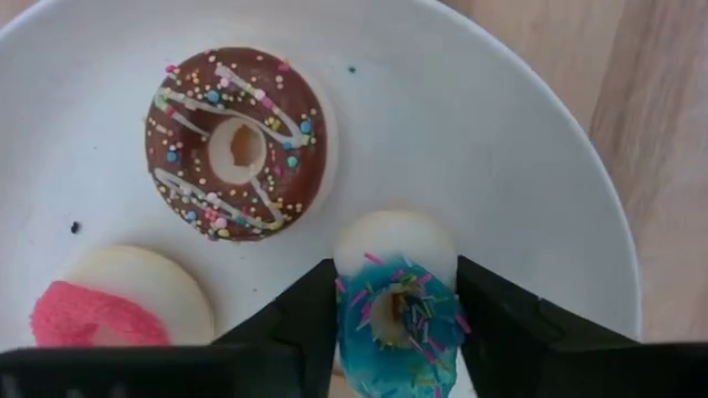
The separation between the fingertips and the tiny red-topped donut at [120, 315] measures 7.5cm.
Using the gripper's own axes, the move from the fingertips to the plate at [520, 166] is 3.0cm right, 3.4cm up and 1.1cm back.
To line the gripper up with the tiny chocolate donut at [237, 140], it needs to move 4.0cm left.
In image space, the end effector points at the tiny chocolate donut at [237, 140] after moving up.
